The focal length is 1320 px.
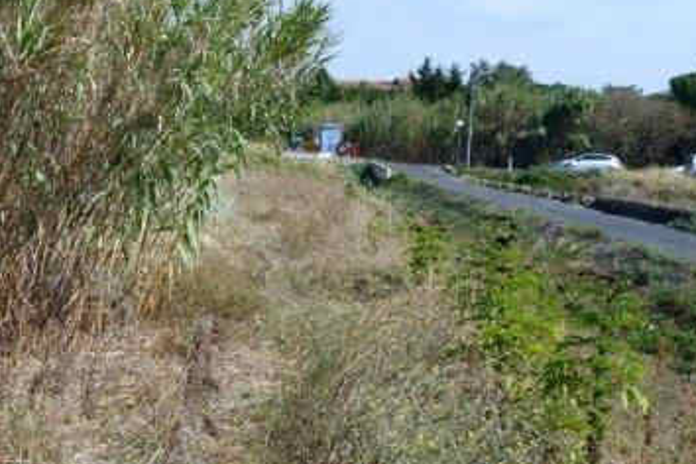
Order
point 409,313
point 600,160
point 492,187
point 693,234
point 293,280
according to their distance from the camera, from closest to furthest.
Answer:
point 409,313
point 293,280
point 693,234
point 492,187
point 600,160

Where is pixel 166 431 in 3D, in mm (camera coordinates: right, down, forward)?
(-798, 878, 5739)

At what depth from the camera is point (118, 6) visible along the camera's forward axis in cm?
744

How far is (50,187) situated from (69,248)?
40 cm

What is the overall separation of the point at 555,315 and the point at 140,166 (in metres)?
2.51

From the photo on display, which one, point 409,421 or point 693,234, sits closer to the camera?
point 409,421

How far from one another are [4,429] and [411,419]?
5.63 ft

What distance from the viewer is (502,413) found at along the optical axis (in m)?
6.12

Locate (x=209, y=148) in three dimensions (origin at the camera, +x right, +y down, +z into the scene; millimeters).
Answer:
(-880, -530, 8360)

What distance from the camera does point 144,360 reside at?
23.8 feet

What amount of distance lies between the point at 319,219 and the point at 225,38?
905cm

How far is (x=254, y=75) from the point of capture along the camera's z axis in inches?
355

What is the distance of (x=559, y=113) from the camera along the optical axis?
75.3 m

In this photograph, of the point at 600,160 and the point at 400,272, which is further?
the point at 600,160

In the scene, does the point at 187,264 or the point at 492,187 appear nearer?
the point at 187,264

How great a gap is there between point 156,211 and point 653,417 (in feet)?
10.3

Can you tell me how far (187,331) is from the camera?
27.2ft

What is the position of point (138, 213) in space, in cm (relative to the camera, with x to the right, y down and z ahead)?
(-125, -11, 784)

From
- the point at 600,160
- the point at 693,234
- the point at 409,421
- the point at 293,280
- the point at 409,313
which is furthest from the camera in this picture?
the point at 600,160

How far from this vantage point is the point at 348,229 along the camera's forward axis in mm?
16922

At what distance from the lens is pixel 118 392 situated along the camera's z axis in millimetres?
6355

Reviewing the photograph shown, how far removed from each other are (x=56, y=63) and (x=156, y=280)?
204 centimetres

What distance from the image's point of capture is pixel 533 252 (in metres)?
15.7
